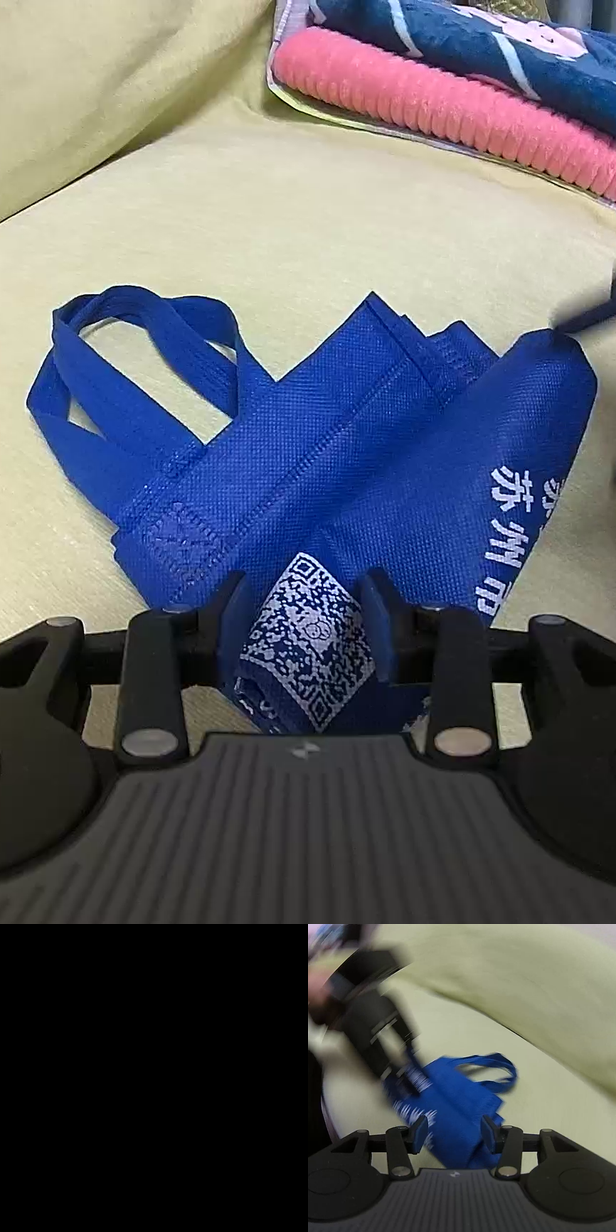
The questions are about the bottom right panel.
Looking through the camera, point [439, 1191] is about 4.8cm away.
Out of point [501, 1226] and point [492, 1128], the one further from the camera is point [492, 1128].
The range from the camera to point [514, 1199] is 4.4cm.
